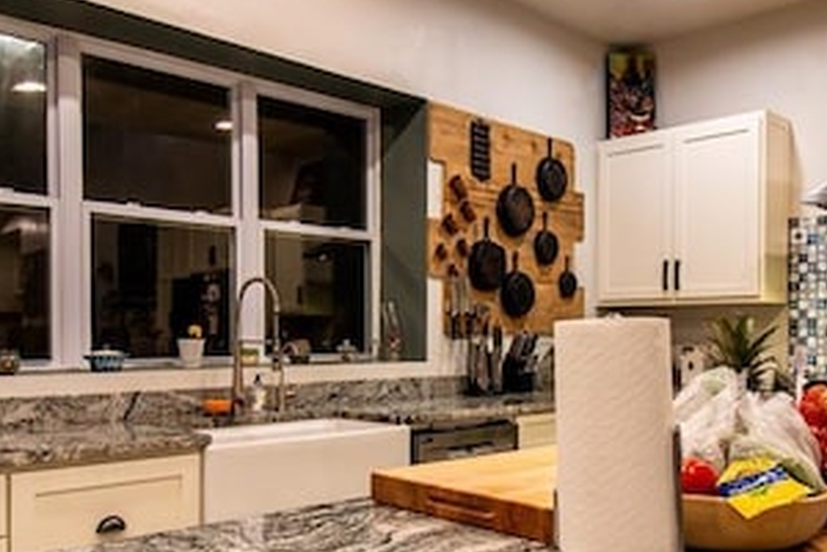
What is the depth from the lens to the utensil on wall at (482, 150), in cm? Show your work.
Edge pixels: (480, 119), (480, 181)
True span across the view ≈ 29.5 cm
Span in the image = 181 - 119 = 62 px
Focal length ≈ 840 px
Depth = focal length × true span / span in the image = 840 × 29.5 / 62 = 399.7 cm
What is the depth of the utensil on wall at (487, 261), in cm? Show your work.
Edge pixels: (484, 221), (484, 293)
True span across the view ≈ 34.5 cm
Span in the image = 293 - 221 = 72 px
Depth = focal length × true span / span in the image = 840 × 34.5 / 72 = 402.5 cm
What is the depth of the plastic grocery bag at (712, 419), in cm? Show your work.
Edge pixels: (725, 367), (707, 463)
True span across the view ≈ 12.3 cm
Span in the image = √((725 - 707)² + (463 - 367)²) = 98 px
Depth = focal length × true span / span in the image = 840 × 12.3 / 98 = 105.4 cm
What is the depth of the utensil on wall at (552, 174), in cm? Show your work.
Edge pixels: (552, 138), (552, 203)
True span across the view ≈ 33.9 cm
Span in the image = 203 - 138 = 65 px
Depth = focal length × true span / span in the image = 840 × 33.9 / 65 = 438.1 cm
